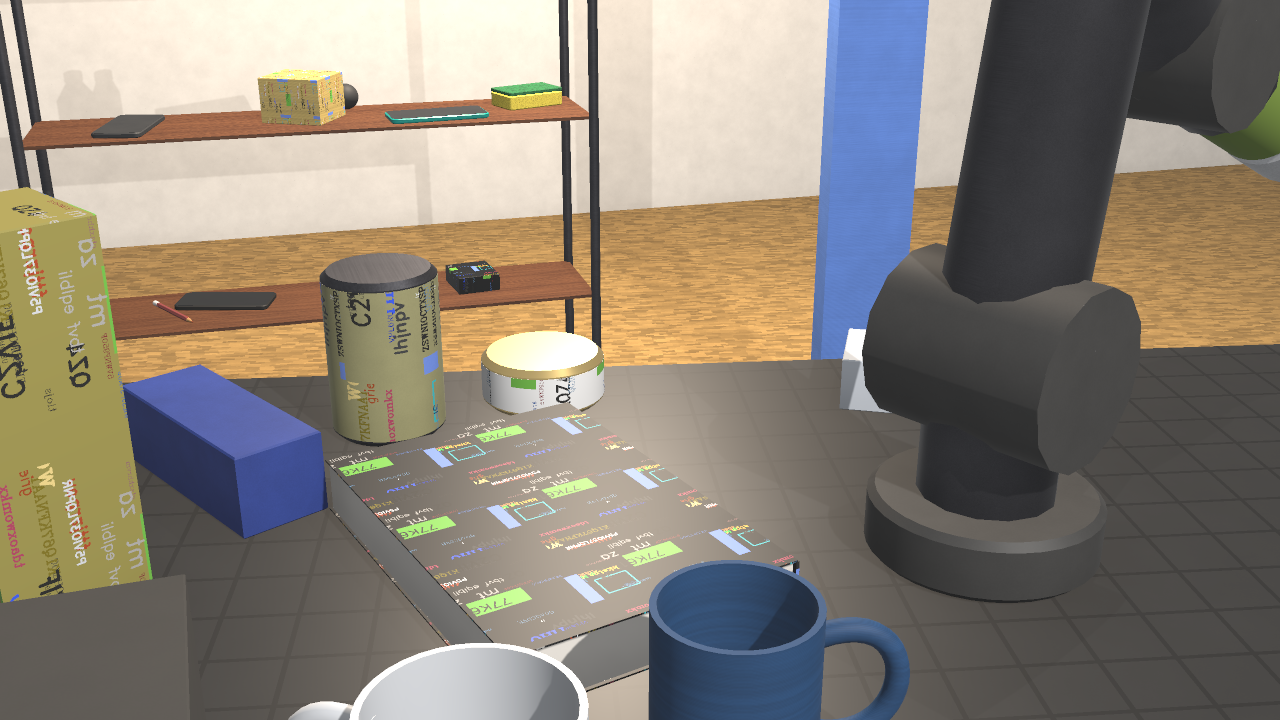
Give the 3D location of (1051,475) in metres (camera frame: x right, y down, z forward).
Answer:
(0.213, 0.060, 0.677)

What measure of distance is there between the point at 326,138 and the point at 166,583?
3335mm

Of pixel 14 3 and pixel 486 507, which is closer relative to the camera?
pixel 486 507

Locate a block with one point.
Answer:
(226, 449)

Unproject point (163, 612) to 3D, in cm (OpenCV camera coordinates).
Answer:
(-17.3, 9.2, 47.4)

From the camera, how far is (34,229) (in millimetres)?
570

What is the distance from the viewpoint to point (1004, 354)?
0.62 m

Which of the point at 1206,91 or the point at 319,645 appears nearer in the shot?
the point at 319,645

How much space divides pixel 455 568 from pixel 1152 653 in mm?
337

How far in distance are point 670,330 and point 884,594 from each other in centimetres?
232.7

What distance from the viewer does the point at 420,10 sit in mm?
3626

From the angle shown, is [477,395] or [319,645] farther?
[477,395]

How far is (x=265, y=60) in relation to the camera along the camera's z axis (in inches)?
140.06

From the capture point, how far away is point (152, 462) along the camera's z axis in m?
0.80

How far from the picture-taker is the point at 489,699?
1.626 ft

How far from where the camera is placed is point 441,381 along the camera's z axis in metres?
0.85

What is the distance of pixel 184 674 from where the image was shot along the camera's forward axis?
43.8 centimetres

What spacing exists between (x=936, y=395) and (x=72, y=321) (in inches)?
16.29

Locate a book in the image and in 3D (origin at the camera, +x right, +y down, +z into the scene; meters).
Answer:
[536, 535], at (-0.053, 0.089, 0.665)
